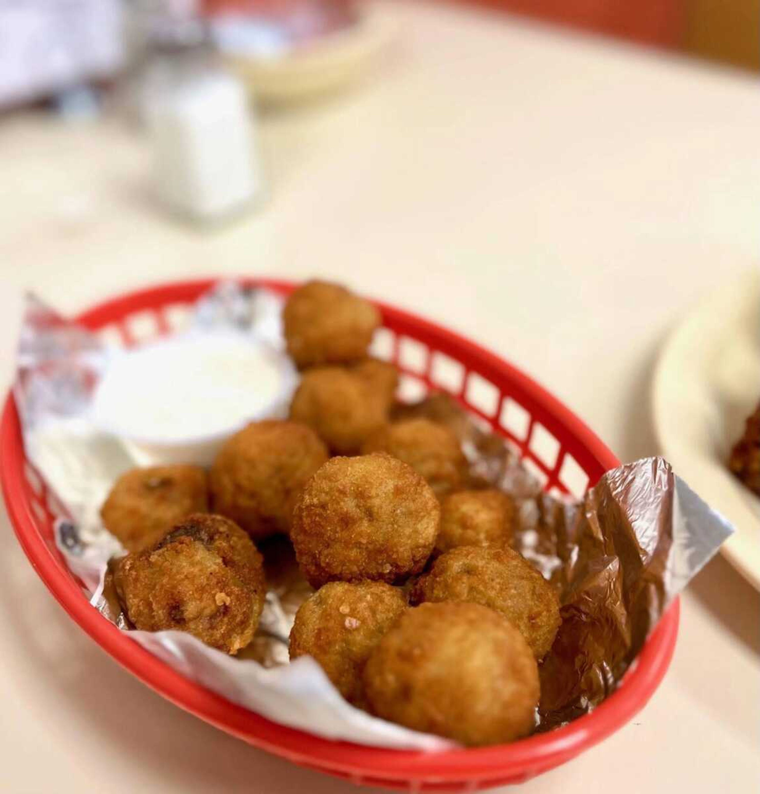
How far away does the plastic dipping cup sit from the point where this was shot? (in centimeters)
42.0
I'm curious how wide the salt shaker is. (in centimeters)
5.0
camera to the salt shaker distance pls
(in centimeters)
54.2
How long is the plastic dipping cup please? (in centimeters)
7.3
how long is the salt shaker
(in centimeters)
9.1
